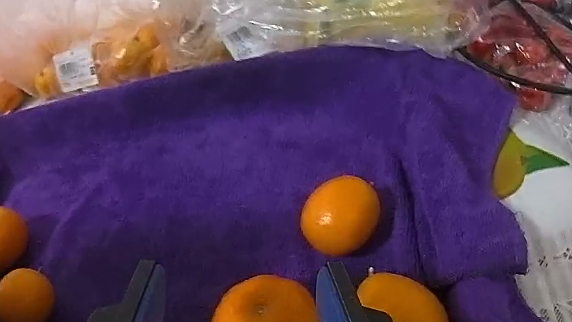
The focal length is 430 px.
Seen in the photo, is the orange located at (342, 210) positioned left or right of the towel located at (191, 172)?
right
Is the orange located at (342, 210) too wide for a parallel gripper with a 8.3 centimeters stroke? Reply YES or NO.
NO
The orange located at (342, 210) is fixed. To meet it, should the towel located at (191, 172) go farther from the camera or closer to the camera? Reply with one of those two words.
closer
